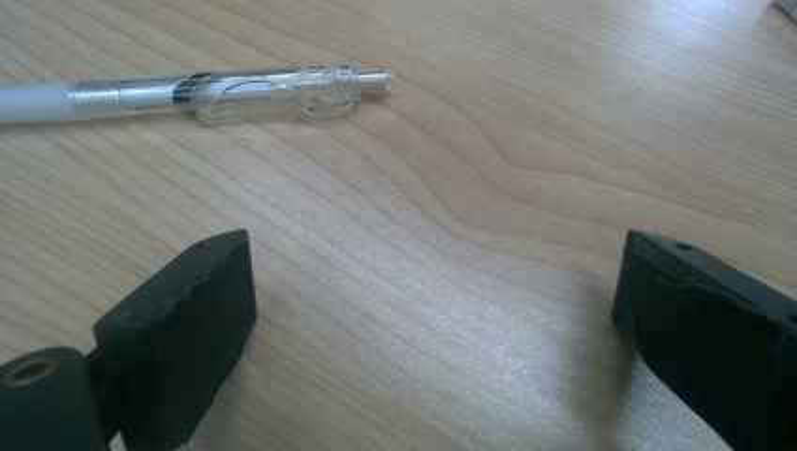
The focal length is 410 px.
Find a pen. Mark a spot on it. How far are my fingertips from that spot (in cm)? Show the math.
Where the fingertips would meet: pixel (430, 248), depth: about 11.2 cm
Pen: pixel (316, 91), depth: about 12.5 cm
Ahead = object depth - fingertip depth = 12.5 - 11.2 = 1.3 cm
Right of the fingertips: about -3.4 cm
Down from the fingertips: about -4.8 cm
Total distance = sqrt(ahead^2 + right^2 + down^2) = sqrt(1.3^2 + (-3.4)^2 + (-4.8)^2) = 6.0 cm
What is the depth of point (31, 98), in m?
0.123
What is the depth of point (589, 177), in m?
0.119
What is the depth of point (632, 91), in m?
0.134
